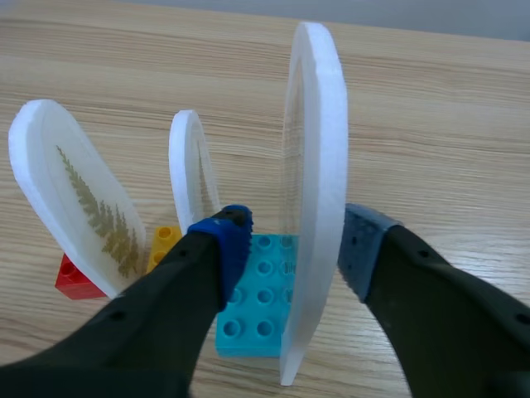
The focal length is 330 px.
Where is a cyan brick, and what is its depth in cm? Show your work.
Location: (252, 303)
Endpoints: (244, 356), (271, 234)
Apparent size = sqrt((271 - 244)**2 + (356 - 234)**2) = 125 px
Physical size ~ 5.9 cm
Distance from the camera = focal length * physical size / apparent size = 330 * 5.9 / 125 = 15.6 cm
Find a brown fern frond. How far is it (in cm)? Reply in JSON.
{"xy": [102, 219], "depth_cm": 13.6}
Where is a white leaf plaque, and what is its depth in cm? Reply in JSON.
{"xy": [319, 149], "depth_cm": 8.2}
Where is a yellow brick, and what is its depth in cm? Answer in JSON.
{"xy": [163, 243], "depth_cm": 17.5}
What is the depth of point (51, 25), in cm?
35.4
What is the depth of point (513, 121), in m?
0.299
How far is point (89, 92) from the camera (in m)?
0.289
